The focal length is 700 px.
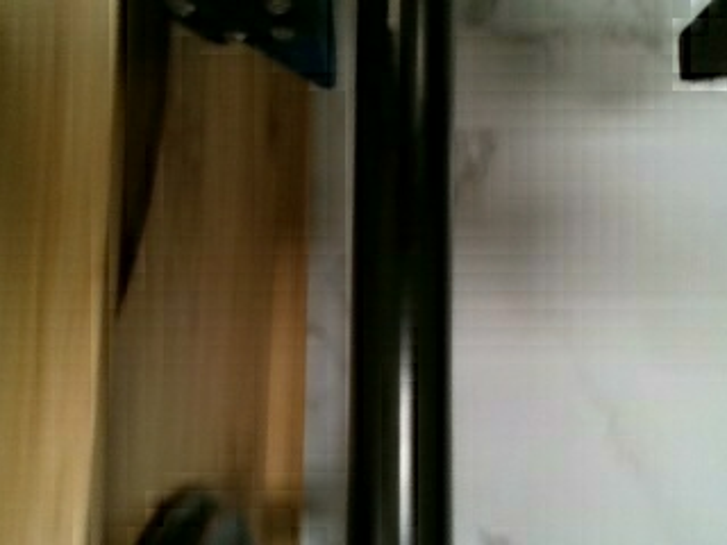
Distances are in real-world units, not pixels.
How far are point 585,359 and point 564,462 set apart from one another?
3.2 centimetres

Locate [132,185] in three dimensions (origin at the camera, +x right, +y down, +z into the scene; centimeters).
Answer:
(-4.1, -1.6, 12.5)

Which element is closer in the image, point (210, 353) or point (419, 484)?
point (419, 484)

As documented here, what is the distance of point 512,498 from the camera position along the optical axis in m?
0.22

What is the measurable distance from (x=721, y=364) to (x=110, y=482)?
0.17m

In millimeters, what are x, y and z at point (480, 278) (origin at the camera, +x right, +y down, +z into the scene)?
(38, 2, 227)

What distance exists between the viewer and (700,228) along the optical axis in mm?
216

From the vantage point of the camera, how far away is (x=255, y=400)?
197 millimetres

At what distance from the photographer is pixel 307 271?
23.9 cm

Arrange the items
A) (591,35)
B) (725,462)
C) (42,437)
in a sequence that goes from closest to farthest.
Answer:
(42,437) → (725,462) → (591,35)

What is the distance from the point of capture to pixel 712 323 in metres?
0.21

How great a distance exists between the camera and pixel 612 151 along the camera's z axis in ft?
0.73

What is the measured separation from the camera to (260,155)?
0.657ft

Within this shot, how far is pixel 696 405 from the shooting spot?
8.28 inches

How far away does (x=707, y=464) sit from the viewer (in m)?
0.21

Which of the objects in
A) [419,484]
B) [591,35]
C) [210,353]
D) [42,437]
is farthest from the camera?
[591,35]

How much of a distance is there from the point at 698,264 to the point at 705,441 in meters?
0.05

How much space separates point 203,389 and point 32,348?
0.189 ft

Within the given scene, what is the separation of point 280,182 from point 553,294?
0.304 ft

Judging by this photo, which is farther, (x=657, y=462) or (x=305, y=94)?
(x=305, y=94)

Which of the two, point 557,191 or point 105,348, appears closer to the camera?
point 105,348

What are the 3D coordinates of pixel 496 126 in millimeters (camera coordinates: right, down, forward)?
(44, -48, 231)

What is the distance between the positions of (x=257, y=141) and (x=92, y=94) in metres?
0.09
